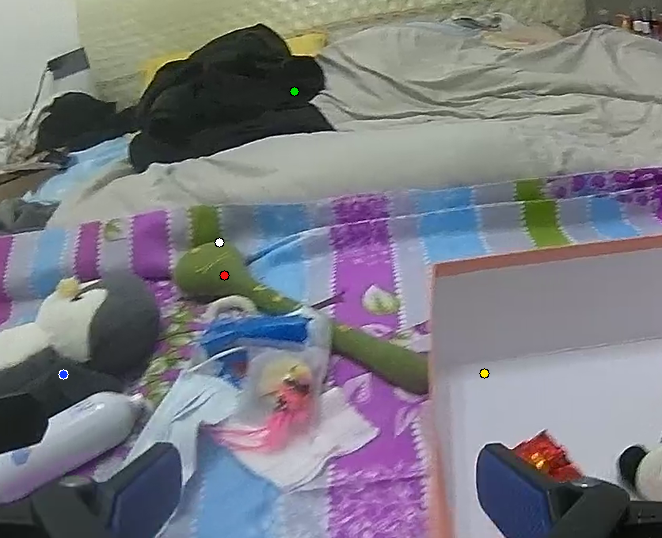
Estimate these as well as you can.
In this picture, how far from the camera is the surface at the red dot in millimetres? 772
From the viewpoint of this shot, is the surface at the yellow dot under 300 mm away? no
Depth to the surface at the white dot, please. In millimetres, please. 854
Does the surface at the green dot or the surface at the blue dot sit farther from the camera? surface at the green dot
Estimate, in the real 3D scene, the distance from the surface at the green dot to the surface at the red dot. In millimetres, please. 604
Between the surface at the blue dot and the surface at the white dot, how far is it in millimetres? 321
